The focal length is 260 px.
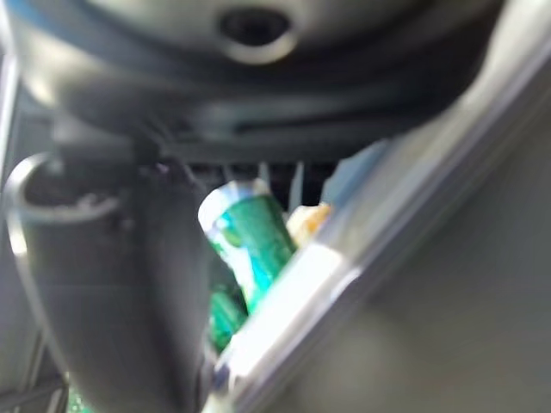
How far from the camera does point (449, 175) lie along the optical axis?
85 millimetres

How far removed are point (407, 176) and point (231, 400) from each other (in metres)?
0.128

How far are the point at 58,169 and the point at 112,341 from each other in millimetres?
48

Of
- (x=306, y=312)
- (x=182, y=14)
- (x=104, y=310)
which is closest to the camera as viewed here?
(x=182, y=14)

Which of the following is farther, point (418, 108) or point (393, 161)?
point (393, 161)

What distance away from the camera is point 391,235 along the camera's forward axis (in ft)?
0.309

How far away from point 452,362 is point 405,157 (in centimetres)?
8.9

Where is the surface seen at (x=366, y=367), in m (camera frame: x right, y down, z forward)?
(0.040, 0.067, 0.113)

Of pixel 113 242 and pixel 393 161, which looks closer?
pixel 113 242

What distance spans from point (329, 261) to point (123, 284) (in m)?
0.073

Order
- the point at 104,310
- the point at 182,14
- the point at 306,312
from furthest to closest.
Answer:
the point at 306,312
the point at 104,310
the point at 182,14

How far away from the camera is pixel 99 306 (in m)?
0.068

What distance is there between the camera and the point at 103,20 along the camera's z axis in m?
0.044

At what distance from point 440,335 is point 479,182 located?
2.47 inches

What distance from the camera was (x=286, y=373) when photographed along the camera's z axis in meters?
0.118

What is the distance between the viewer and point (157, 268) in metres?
0.070

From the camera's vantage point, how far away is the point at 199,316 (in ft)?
0.296

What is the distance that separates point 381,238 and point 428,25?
6.6 centimetres

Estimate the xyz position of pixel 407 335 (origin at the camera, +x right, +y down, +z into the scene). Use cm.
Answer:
(5.5, 5.0, 10.7)

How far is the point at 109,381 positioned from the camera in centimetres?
8.1

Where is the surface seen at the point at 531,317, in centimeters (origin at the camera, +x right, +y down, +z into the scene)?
(10.0, 4.0, 9.9)

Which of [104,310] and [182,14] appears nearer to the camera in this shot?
[182,14]

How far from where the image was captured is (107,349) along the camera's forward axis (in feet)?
0.245
